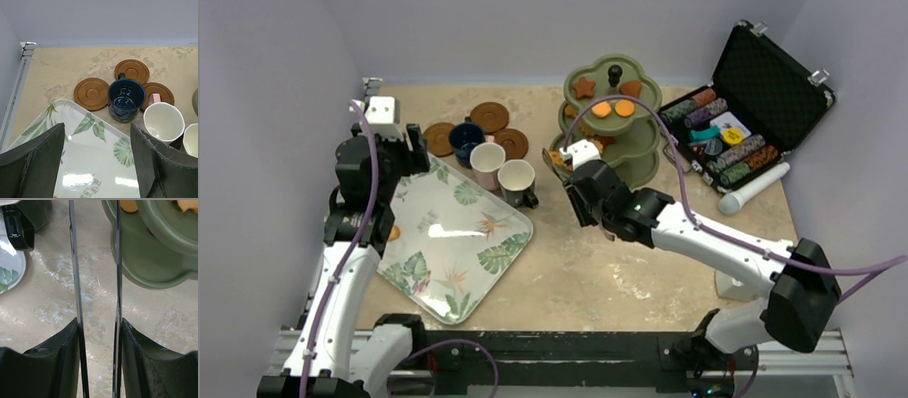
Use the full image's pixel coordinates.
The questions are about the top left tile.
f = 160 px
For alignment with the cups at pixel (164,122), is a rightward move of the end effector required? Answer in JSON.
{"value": true}
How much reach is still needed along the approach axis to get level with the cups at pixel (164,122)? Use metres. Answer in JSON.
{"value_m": 0.118}
